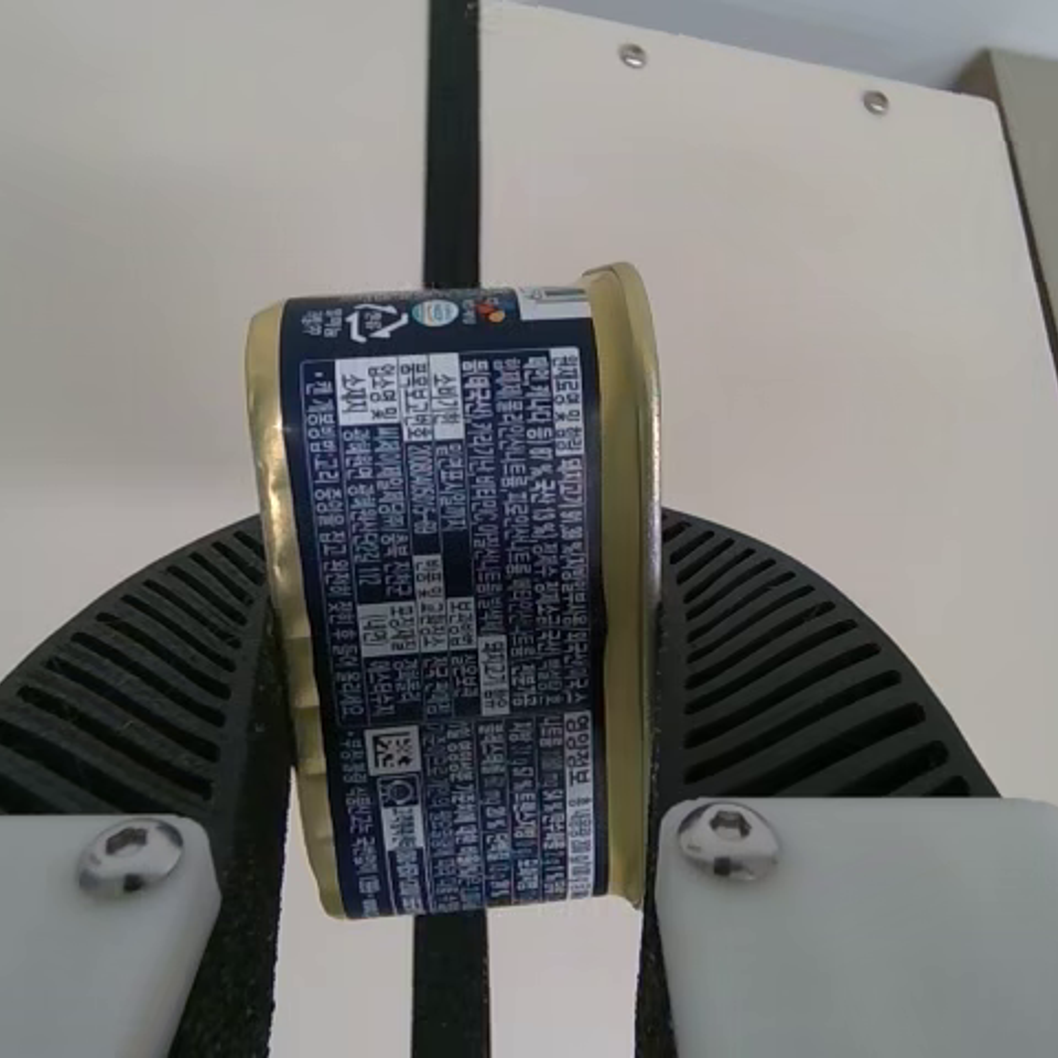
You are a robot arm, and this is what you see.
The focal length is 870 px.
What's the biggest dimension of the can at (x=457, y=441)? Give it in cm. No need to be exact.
It measures roughly 8cm.
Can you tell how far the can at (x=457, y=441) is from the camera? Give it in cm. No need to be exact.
Estimated at 10cm.
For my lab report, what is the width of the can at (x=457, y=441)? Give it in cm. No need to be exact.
About 4cm, judging by the image.
